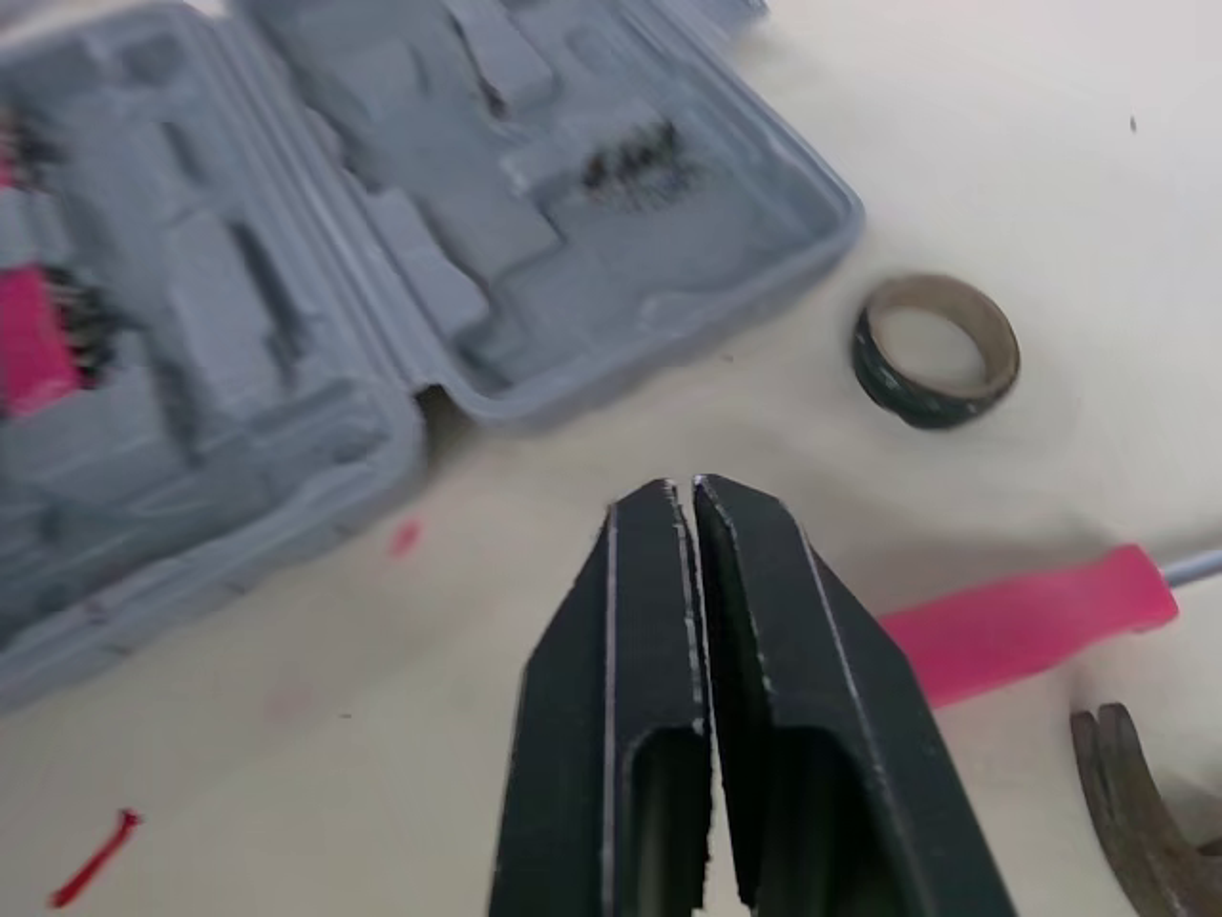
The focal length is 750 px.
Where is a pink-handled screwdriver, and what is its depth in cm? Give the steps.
Position in the image: (1011, 621)
Opposite edges: (1046, 572), (1074, 654)
Size in pixels = √((1074 - 1046)² + (654 - 572)²) = 87 px
Physical size ≈ 1.8 cm
Depth = focal length × physical size / size in pixels = 750 × 1.8 / 87 = 15.5 cm
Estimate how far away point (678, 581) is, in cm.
7.1
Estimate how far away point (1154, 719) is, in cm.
16.0
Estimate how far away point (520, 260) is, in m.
0.212
